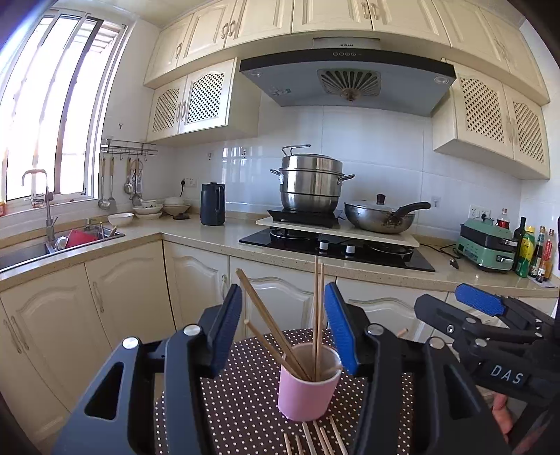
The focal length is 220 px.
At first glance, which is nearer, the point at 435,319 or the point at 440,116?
the point at 435,319

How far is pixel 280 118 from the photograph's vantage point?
1212 millimetres

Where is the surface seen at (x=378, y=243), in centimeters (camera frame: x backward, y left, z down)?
(-86.2, -41.1, 3.9)

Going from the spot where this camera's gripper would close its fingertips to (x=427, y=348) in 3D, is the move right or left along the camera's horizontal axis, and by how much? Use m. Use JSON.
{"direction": "right", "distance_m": 0.058}

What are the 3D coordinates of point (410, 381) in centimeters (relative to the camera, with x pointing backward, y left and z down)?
(-28.9, -24.7, 28.5)

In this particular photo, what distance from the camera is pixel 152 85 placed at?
3.541ft

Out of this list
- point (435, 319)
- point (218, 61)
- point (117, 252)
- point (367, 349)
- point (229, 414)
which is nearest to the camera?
point (367, 349)

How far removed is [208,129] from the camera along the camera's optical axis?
3.495 ft

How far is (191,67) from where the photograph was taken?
94.9cm

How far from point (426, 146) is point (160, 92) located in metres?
1.794

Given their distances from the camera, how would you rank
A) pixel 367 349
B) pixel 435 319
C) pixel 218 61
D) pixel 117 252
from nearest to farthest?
pixel 367 349 → pixel 435 319 → pixel 117 252 → pixel 218 61

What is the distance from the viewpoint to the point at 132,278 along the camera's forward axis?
0.781 metres

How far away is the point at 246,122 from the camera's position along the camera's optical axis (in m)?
1.143

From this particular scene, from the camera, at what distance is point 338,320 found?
9.4cm

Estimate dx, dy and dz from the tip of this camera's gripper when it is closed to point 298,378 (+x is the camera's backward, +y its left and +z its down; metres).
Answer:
(-0.110, -0.022, 0.156)

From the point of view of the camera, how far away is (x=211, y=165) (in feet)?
4.780

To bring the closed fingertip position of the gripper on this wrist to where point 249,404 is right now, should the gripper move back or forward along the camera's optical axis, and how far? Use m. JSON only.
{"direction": "forward", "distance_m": 0.133}

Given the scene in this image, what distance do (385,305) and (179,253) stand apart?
0.878 m

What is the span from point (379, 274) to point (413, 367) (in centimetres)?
61.8

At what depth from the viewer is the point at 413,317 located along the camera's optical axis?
0.609m

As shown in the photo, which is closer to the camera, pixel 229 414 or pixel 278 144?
pixel 229 414

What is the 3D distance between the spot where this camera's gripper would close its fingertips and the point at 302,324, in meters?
0.707

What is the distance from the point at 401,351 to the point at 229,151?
1512 millimetres

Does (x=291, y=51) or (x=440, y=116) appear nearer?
(x=291, y=51)

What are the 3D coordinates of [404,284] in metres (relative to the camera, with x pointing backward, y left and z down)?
(-0.597, -0.388, 0.158)

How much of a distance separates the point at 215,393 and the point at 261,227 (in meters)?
0.925

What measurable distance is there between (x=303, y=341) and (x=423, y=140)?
1.192 metres
